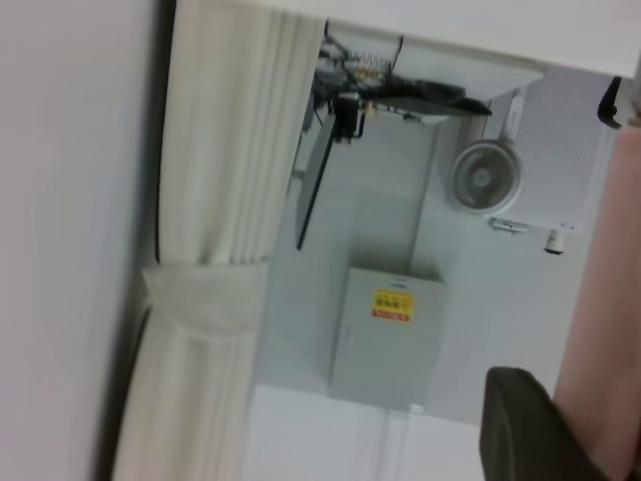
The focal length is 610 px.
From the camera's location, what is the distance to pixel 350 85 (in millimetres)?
1707

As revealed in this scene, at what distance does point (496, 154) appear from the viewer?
2.52 m

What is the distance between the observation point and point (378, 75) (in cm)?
146.7

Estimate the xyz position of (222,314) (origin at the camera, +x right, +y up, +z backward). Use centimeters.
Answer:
(-12.0, -8.9, -79.1)

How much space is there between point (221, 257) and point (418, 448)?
8.712 feet

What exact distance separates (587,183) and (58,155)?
2.59 metres

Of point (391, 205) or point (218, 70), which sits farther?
point (391, 205)

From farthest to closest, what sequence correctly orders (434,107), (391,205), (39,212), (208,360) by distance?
(391,205), (434,107), (208,360), (39,212)

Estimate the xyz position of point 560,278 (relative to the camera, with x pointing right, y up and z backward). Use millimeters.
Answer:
(1192, -158, -2987)

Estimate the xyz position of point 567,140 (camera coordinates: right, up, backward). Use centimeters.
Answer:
(109.8, 45.7, -267.8)

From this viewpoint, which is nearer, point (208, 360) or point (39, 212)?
point (39, 212)

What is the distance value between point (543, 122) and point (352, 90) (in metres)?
1.25

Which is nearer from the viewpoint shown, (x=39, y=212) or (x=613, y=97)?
(x=39, y=212)

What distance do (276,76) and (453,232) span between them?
93.14 inches

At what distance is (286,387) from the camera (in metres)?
3.13

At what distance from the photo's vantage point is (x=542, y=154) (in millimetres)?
2690

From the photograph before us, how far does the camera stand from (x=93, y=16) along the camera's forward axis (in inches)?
22.38

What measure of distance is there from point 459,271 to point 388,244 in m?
0.37

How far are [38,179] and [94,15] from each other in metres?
0.17

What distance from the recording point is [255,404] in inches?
124.10

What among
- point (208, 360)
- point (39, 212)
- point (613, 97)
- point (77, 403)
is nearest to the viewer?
point (39, 212)

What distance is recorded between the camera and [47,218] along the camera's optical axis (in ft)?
1.81

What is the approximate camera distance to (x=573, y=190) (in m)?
2.71
